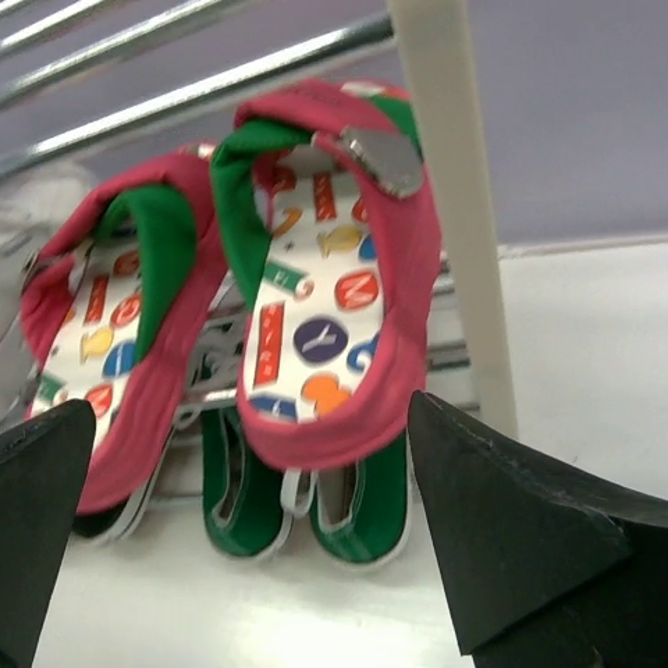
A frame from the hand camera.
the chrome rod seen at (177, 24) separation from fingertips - 14.0 centimeters
